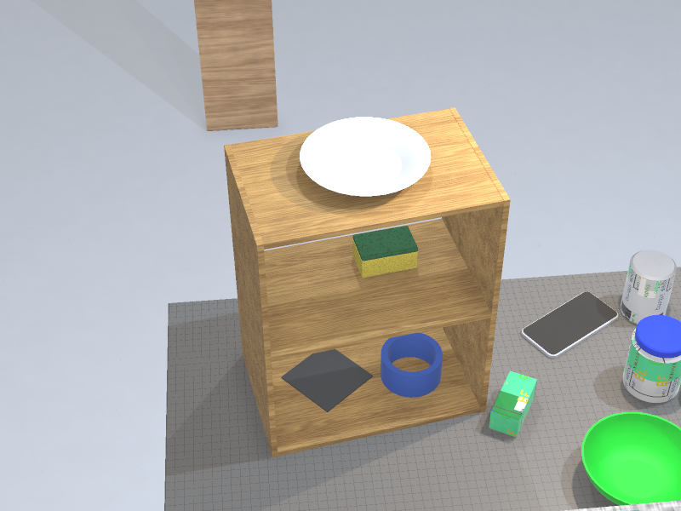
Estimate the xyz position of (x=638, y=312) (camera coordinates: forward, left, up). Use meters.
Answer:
(1.916, -0.488, -0.093)

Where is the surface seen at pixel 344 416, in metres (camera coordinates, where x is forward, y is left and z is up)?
(1.784, -0.006, -0.246)

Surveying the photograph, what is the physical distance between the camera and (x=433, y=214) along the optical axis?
1.502 metres

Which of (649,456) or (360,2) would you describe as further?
(360,2)

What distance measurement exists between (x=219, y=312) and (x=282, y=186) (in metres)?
0.478

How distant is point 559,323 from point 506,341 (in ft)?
0.321

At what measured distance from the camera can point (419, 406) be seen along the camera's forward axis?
179.8cm

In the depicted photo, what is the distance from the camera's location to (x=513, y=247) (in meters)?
3.435

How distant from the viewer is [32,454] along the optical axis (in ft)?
9.434

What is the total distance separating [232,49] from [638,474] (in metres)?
2.325

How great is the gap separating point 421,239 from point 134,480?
1334 mm

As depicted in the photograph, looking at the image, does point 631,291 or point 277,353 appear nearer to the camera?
point 277,353

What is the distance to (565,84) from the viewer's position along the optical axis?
4068mm

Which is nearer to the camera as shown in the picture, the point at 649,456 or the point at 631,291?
the point at 649,456

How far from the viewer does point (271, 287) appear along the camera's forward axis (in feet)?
5.576

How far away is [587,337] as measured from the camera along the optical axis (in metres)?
1.914

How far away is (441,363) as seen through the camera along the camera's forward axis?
180.8 cm

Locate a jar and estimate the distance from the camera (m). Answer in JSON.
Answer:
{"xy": [654, 359], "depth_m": 1.747}

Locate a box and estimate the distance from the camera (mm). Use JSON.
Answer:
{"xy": [512, 404], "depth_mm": 1757}
